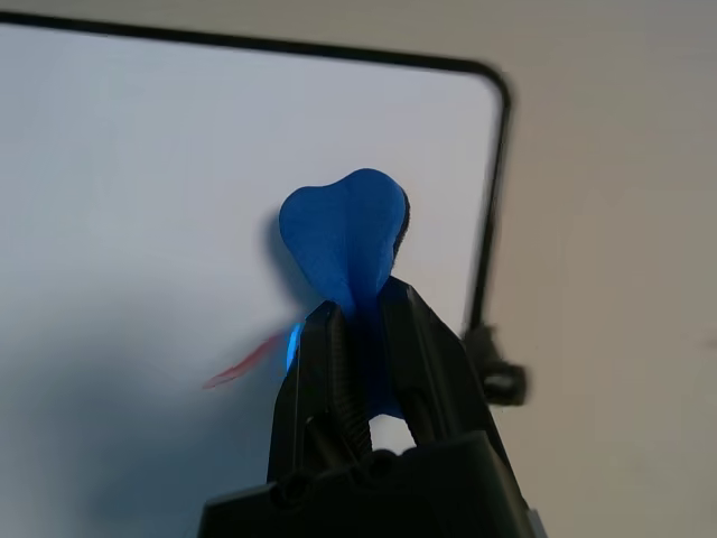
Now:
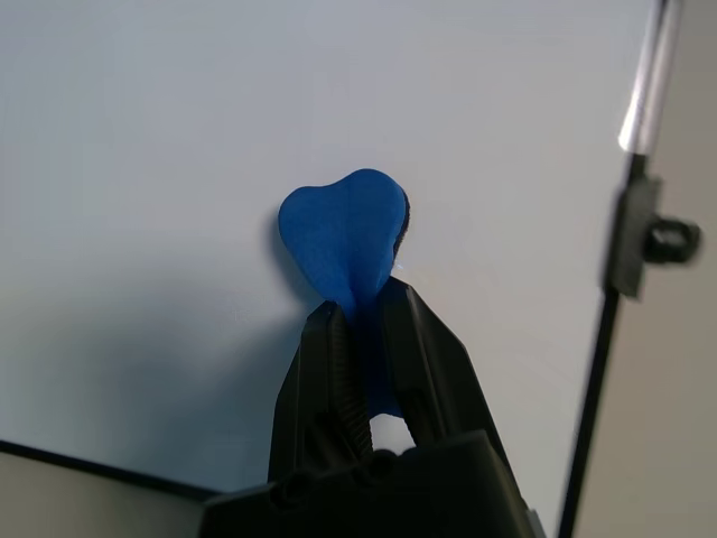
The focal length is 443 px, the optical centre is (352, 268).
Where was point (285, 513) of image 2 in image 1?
on the gripper
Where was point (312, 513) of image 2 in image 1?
on the gripper
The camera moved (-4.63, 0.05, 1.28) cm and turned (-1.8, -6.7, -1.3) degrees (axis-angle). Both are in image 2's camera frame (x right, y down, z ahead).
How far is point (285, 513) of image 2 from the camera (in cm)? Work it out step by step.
Same point in image 1: it moves with the camera, so can't triangulate
Estimated depth ≈ 6.2 cm
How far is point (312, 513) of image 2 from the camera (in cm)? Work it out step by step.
Same point in image 1: it moves with the camera, so can't triangulate
Estimated depth ≈ 6.1 cm
